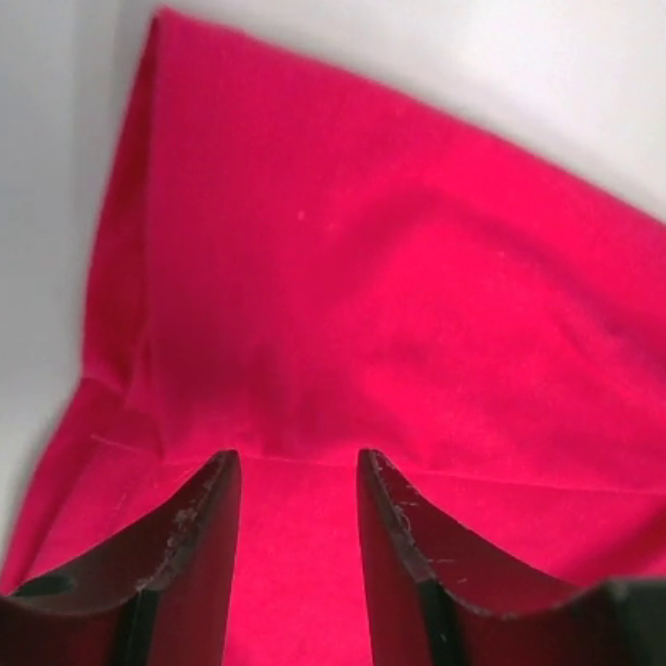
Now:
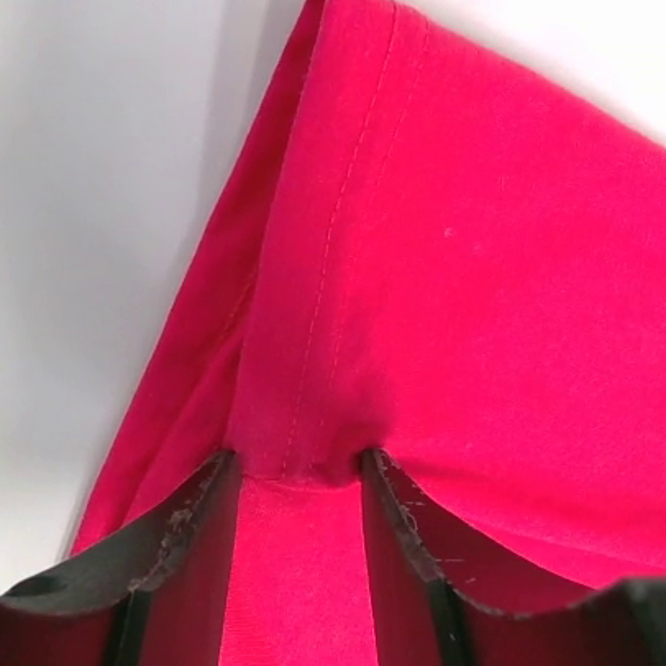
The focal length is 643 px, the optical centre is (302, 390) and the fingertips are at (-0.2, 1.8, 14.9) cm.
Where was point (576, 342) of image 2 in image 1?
[432, 298]
